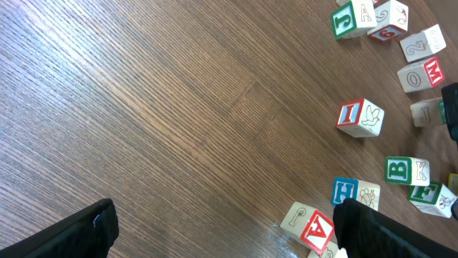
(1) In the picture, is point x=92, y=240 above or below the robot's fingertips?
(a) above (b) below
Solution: b
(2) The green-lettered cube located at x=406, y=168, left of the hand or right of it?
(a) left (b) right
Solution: b
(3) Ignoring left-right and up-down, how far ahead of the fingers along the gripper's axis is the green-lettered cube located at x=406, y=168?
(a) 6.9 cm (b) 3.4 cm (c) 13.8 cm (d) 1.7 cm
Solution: c
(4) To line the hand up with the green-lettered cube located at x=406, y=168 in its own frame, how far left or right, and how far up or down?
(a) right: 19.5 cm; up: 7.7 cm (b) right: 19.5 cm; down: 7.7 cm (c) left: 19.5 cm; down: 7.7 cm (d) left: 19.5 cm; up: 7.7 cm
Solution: b
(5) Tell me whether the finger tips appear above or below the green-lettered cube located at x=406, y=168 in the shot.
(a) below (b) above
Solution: a
